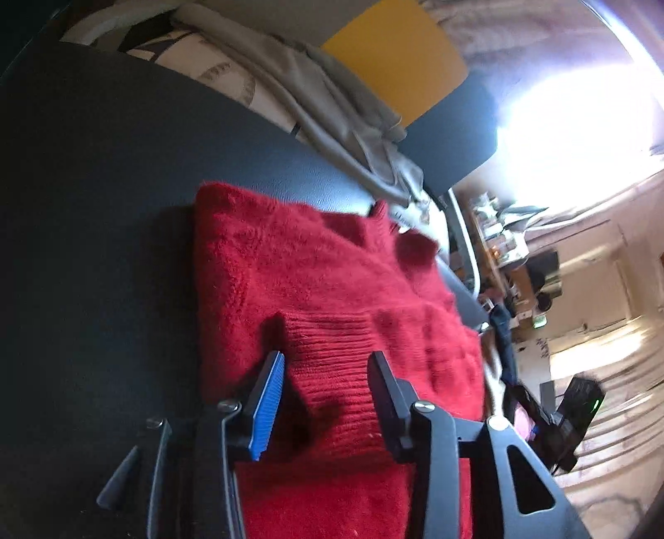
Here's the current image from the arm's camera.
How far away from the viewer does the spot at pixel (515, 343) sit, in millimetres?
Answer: 2290 mm
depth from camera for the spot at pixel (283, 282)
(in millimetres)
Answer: 139 mm
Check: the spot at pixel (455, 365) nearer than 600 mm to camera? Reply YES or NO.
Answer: YES
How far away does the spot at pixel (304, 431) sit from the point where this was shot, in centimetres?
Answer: 11.5 cm
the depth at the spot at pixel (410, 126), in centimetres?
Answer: 66.4 cm
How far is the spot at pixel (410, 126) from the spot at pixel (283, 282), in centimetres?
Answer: 79.1 cm
